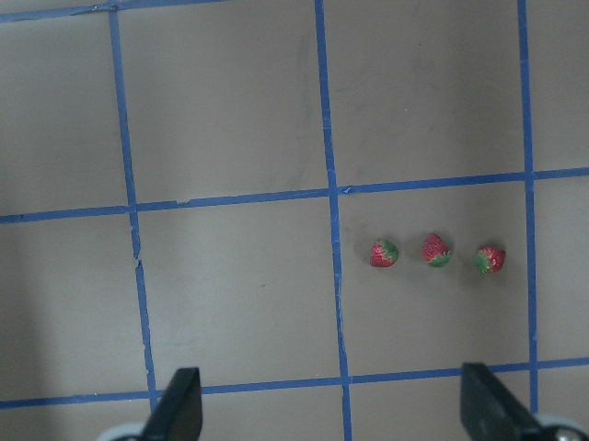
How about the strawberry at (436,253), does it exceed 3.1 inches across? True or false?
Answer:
False
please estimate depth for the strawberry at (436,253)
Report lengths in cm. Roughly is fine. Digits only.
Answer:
49
